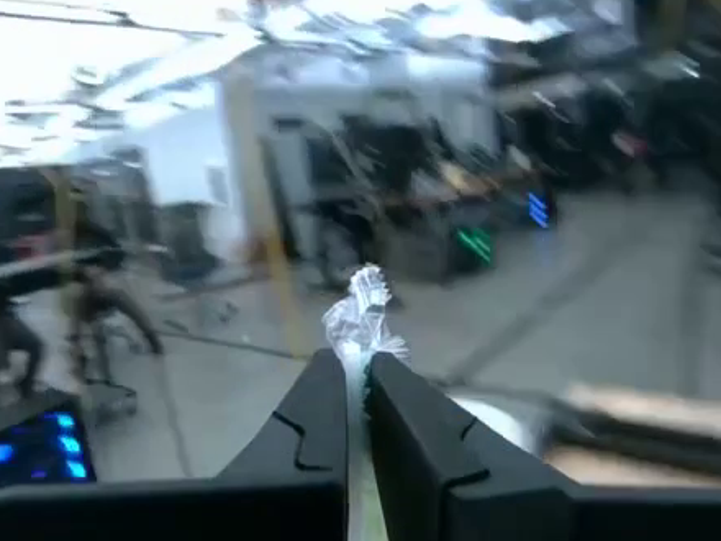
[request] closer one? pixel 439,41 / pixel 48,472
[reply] pixel 48,472
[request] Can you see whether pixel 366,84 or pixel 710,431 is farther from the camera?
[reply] pixel 366,84
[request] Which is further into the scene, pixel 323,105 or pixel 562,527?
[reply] pixel 323,105
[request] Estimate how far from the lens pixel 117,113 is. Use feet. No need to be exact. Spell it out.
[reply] fifteen feet
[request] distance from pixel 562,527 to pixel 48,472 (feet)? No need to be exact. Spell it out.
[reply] eight feet
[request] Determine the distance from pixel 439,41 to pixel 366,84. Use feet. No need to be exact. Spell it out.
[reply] three feet
